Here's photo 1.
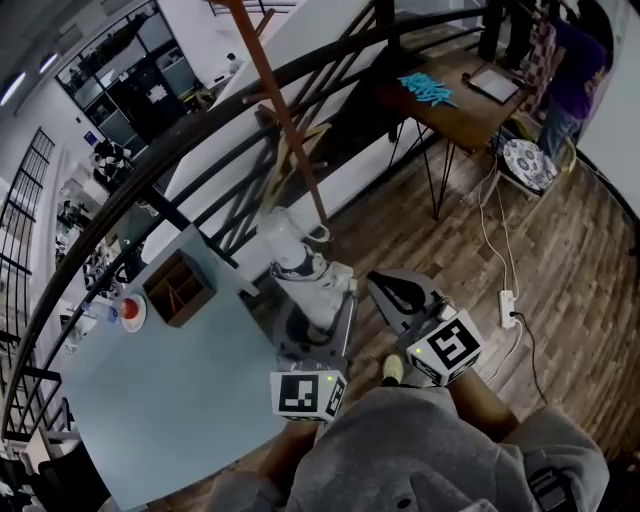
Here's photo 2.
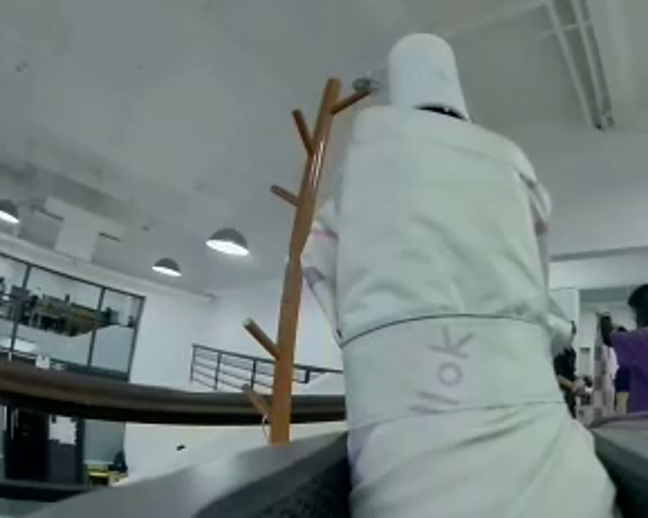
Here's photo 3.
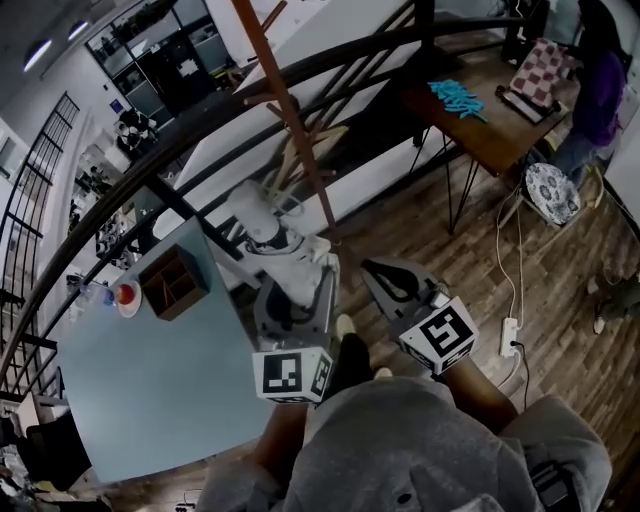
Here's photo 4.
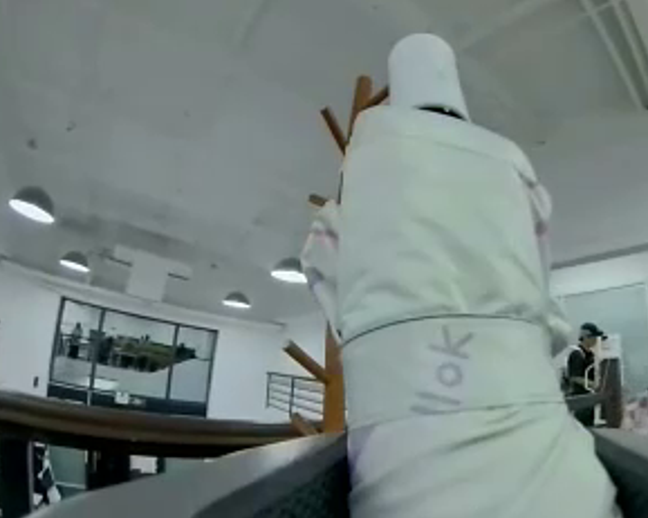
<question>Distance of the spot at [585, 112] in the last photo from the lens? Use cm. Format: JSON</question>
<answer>{"result_cm": 243}</answer>
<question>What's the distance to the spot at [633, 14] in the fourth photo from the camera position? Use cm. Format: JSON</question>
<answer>{"result_cm": 131}</answer>
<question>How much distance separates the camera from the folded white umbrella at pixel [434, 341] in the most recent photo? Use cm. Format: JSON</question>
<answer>{"result_cm": 8}</answer>
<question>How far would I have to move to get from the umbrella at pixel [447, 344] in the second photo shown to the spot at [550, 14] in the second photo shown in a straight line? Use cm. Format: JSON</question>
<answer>{"result_cm": 267}</answer>
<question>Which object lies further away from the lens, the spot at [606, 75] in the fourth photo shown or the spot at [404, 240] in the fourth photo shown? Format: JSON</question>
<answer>{"result": "spot at [606, 75] in the fourth photo shown"}</answer>
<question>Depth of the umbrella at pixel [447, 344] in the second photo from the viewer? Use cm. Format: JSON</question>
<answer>{"result_cm": 8}</answer>
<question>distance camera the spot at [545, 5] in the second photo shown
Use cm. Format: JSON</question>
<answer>{"result_cm": 160}</answer>
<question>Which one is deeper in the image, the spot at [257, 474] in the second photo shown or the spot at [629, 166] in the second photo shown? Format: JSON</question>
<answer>{"result": "spot at [629, 166] in the second photo shown"}</answer>
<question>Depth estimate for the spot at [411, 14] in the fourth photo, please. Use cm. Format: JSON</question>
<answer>{"result_cm": 219}</answer>
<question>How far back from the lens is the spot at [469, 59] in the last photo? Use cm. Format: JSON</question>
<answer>{"result_cm": 237}</answer>
